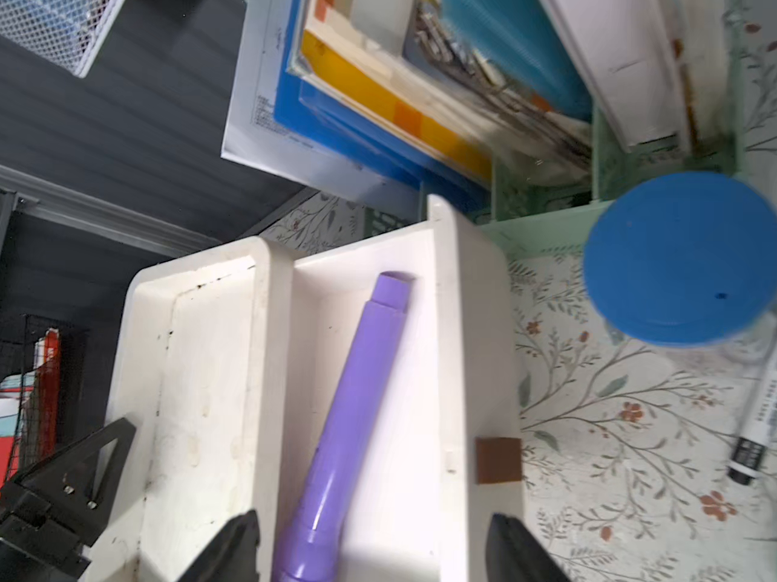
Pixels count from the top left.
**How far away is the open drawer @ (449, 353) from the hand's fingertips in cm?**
12.1 cm

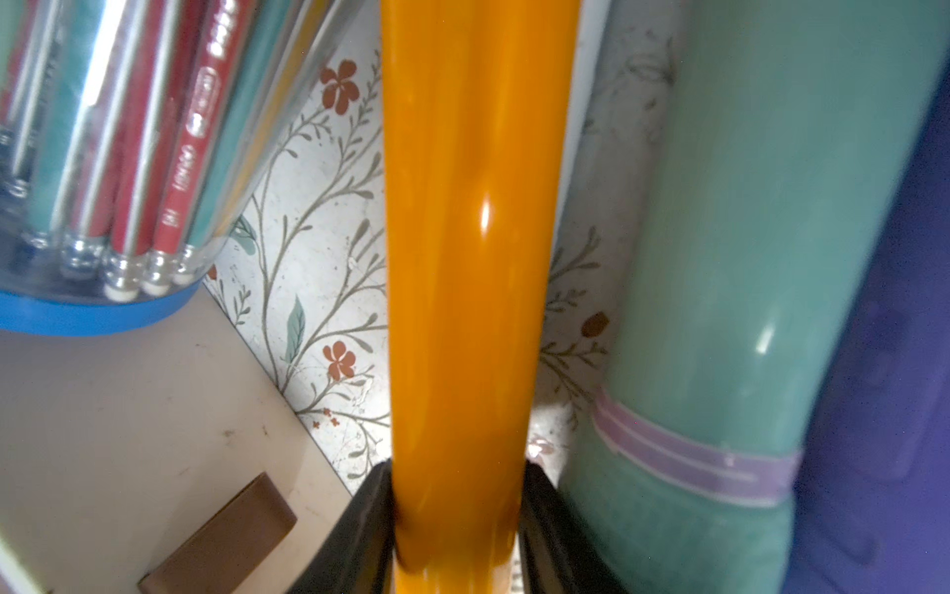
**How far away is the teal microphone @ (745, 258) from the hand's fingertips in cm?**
8.3 cm

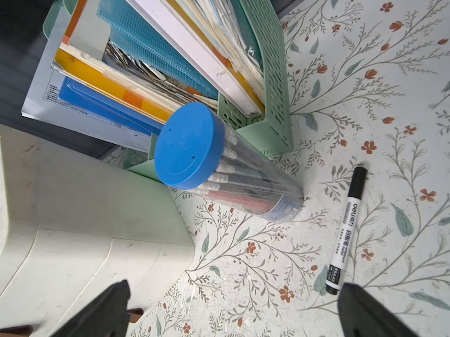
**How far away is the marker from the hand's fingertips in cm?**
21.2 cm

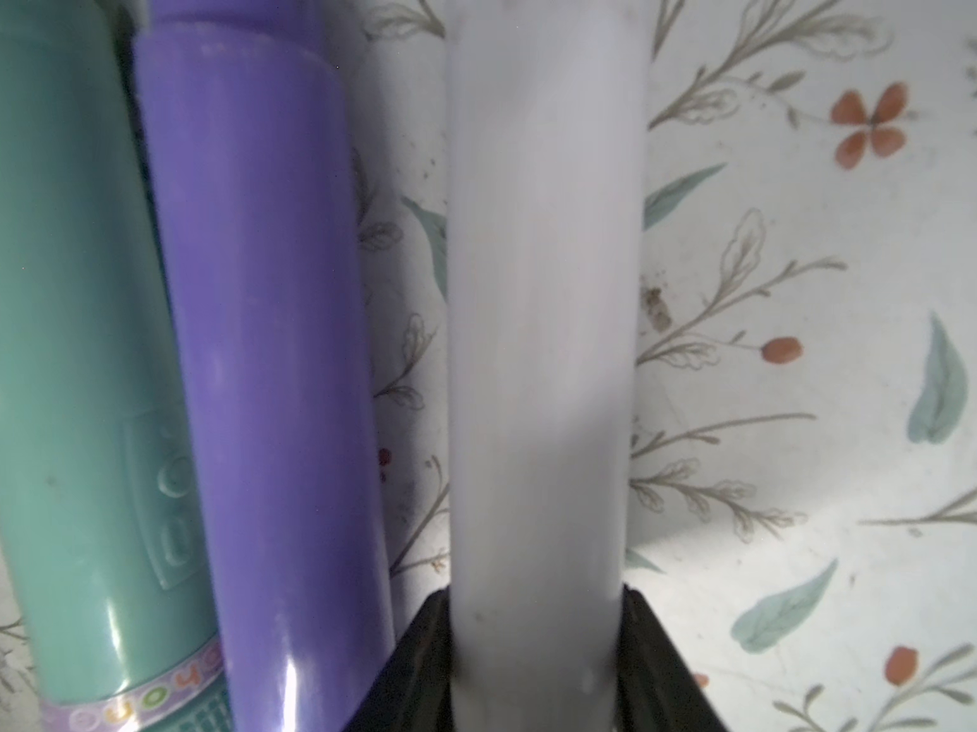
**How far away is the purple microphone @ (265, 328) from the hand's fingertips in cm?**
7.9 cm

